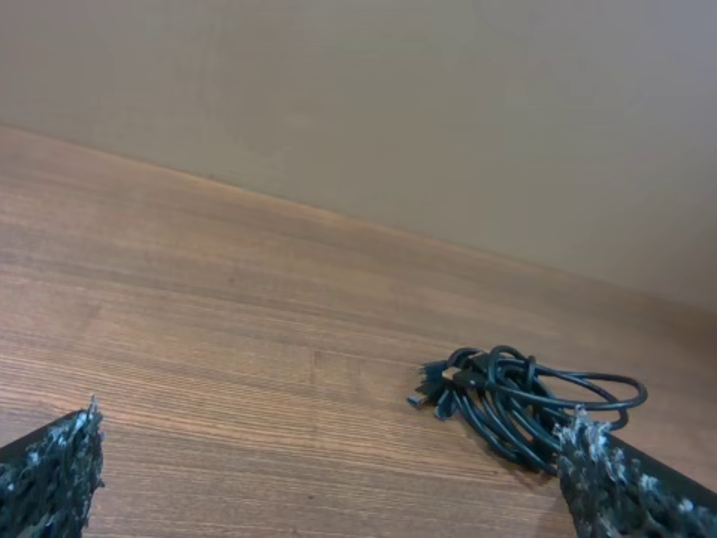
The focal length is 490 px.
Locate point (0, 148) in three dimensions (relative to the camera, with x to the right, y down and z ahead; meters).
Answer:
(-0.371, -0.125, 0.483)

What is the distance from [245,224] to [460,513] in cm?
35.0

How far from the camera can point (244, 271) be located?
0.445 m

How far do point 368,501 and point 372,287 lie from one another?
24.4cm

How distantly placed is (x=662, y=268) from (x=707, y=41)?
316mm

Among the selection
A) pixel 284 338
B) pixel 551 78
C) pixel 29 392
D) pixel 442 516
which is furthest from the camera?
pixel 551 78

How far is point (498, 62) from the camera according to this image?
56.0cm

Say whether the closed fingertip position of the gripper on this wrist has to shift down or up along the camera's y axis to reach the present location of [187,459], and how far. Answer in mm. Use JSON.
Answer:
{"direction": "down", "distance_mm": 73}

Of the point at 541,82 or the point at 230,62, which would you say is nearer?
the point at 230,62

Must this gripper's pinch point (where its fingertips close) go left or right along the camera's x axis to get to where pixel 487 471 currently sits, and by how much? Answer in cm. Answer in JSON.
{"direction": "right", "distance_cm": 9.4}

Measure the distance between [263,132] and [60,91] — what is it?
227 millimetres

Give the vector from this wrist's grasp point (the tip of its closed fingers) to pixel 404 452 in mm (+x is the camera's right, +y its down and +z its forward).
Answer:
(35, 89, 232)

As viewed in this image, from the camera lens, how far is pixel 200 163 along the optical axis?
0.583 meters

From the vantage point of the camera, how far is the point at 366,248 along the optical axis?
57.0cm

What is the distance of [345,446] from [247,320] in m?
0.132

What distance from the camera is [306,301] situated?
1.439 ft

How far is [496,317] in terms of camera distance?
533 millimetres

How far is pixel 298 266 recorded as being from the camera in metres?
0.485

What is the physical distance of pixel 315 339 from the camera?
39.5cm

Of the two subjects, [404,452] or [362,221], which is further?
[362,221]

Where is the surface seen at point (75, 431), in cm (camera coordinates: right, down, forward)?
(-5.1, 2.9, 8.4)

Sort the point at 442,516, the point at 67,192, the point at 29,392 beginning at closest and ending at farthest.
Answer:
the point at 29,392 → the point at 442,516 → the point at 67,192

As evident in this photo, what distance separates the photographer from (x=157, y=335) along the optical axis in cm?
33.9

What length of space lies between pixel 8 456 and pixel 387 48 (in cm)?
55.0

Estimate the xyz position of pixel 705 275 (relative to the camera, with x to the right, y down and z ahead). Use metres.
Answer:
(0.532, 0.010, 0.759)

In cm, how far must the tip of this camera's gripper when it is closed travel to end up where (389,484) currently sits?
23.0

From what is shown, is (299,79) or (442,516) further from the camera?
(299,79)
